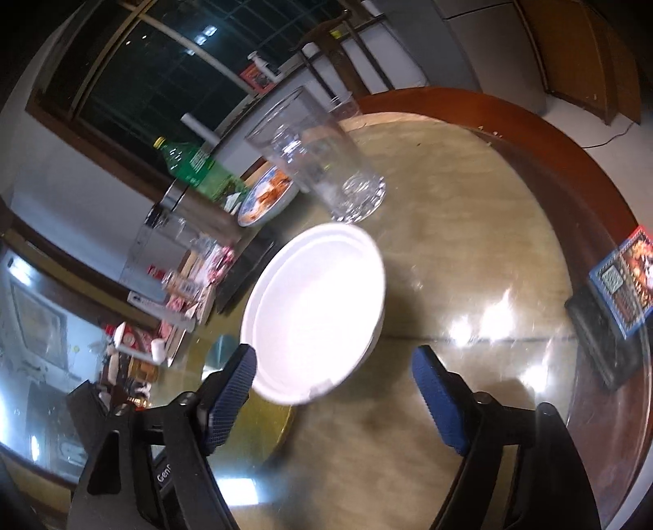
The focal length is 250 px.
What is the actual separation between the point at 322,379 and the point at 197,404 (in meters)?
0.105

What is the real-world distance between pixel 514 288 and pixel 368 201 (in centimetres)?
17.2

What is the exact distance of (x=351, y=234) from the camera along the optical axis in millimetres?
192

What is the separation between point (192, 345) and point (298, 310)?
1.102 feet

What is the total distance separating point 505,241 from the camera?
187 mm

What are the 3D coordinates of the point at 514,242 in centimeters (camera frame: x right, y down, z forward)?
(16.2, -3.4, 18.1)

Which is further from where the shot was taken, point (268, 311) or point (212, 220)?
point (212, 220)

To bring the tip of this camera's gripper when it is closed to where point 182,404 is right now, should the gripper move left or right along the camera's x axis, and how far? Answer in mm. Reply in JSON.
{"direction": "left", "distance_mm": 54}

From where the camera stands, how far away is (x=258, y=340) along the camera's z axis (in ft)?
0.739

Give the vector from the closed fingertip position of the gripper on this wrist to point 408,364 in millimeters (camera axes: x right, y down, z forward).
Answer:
(64, 36, 73)

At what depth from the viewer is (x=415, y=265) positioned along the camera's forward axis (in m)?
0.241

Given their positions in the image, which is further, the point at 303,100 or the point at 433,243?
the point at 433,243

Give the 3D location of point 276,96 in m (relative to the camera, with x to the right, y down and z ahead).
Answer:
(-0.330, -1.071, 1.150)

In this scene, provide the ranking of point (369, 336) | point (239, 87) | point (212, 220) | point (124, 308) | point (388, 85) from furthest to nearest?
point (124, 308), point (239, 87), point (388, 85), point (212, 220), point (369, 336)

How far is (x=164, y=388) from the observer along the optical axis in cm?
53.0

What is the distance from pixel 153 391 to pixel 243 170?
1.346m

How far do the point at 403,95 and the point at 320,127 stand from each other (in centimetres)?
37.3

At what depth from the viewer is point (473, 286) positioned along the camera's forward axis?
0.194m

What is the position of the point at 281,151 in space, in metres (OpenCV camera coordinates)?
(-0.045, -0.112, 0.195)

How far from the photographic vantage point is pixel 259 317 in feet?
0.777

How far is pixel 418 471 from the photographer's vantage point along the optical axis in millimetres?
150

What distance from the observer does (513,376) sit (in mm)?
142

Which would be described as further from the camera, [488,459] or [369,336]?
[369,336]

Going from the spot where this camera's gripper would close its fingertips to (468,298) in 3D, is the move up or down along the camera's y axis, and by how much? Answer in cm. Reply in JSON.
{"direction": "up", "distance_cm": 2.1}

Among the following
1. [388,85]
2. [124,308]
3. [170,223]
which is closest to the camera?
[170,223]

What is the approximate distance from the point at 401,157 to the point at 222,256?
39.2 cm

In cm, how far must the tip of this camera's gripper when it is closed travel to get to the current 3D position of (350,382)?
11.8
